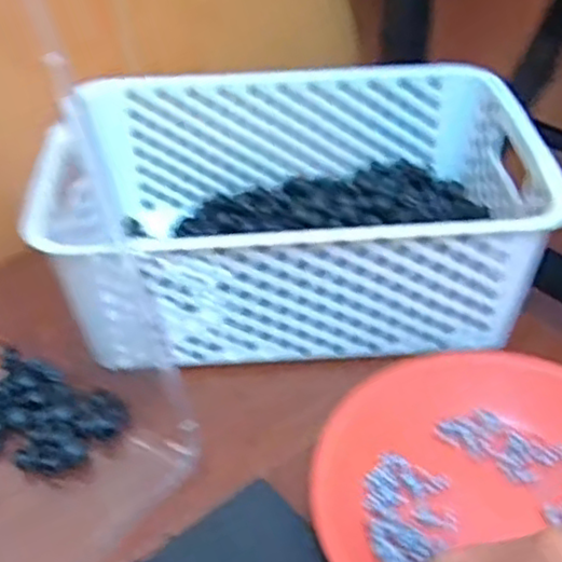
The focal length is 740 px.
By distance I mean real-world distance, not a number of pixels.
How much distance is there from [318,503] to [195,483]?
2.99 inches

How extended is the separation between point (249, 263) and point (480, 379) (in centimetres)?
15.7

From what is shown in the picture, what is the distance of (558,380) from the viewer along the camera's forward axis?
43.9 cm

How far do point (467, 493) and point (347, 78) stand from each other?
0.31m

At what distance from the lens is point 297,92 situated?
0.56m

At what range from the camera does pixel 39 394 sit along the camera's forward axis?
1.457 ft

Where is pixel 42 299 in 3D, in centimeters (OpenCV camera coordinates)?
(-16.0, 1.2, 49.6)

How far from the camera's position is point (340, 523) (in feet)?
1.22

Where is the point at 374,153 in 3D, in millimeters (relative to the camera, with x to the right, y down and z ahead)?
(74, -100, 596)

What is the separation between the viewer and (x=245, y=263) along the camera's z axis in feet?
1.40

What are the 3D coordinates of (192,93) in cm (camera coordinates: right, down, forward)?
(-6.6, -13.9, 55.9)

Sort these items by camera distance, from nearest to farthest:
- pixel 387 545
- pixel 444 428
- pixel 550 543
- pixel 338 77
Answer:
1. pixel 550 543
2. pixel 387 545
3. pixel 444 428
4. pixel 338 77

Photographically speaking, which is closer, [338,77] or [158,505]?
[158,505]

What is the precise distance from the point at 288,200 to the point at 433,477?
0.26 m

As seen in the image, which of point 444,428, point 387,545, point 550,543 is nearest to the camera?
point 550,543

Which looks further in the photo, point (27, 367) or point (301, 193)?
point (301, 193)

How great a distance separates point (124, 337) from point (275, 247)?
4.68 inches

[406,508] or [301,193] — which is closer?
[406,508]

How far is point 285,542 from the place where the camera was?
1.242ft

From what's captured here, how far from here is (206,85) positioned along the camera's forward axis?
1.833 ft

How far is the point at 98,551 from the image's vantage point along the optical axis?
392 millimetres

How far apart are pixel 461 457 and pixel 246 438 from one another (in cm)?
12.7

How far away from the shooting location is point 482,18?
0.89m
